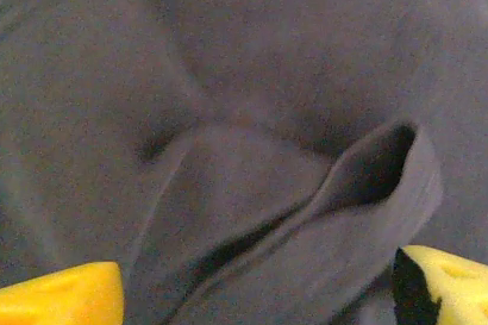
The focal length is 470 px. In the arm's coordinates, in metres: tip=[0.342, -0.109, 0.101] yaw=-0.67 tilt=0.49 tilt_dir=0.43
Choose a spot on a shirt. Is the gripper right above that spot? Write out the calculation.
Shirt: pixel (233, 50)
Where the gripper would land: (211, 198)
Gap right in the picture ~ 0.012 m
Gap up in the picture ~ 0.052 m
Picture right, in the arm's axes = (cos(yaw), sin(yaw)) = (cos(-0.67), sin(-0.67)) = (0.784, -0.621)
Picture up, in the arm's axes = (-sin(yaw), cos(yaw)) = (0.621, 0.784)
Move = gap right * picture right + gap up * picture up = 0.012 * (0.784, -0.621) + 0.052 * (0.621, 0.784) = (0.042, 0.033) m
Target = tip + move = (0.342, -0.109) + (0.042, 0.033) = (0.384, -0.076) m
Length of the move = sqrt(0.042**2 + 0.033**2) = 0.053 m
Lined up (within 0.02 m)? 0.053 >= 0.02, so no
